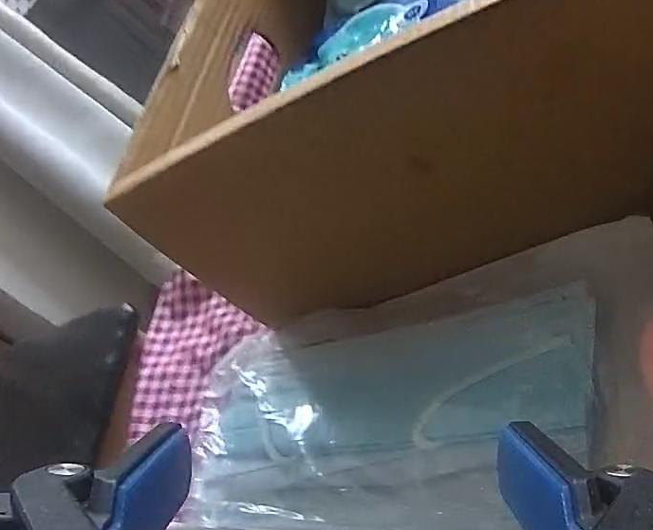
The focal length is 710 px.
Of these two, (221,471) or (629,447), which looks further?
(221,471)

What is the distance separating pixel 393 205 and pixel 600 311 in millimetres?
83

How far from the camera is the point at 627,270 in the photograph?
0.232m

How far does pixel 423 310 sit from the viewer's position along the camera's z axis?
287mm

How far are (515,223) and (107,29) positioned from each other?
4.748 feet

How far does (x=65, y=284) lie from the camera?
1.235 metres

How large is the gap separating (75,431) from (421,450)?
384 mm

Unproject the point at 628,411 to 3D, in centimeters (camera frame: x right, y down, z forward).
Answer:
(9.3, 4.6, 20.3)

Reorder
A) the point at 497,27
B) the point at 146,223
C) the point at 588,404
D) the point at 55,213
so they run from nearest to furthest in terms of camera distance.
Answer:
the point at 497,27, the point at 588,404, the point at 146,223, the point at 55,213

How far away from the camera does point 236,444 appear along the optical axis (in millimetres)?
295

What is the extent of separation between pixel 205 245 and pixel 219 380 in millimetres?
79

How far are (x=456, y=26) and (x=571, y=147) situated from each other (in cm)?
5.9

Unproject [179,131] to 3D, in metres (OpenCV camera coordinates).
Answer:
(-0.070, -0.064, 0.330)

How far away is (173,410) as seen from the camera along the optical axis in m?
0.362

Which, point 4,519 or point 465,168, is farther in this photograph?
point 465,168

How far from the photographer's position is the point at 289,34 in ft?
1.413

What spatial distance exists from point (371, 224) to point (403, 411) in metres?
0.070

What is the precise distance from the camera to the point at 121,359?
56.3 centimetres

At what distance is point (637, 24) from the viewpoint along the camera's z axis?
17.7 cm

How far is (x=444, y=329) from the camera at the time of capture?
0.269 m

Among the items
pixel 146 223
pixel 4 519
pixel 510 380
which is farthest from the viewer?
pixel 146 223

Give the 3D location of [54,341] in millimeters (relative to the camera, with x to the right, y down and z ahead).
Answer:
(-259, 73, 641)

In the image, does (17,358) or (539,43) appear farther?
(17,358)
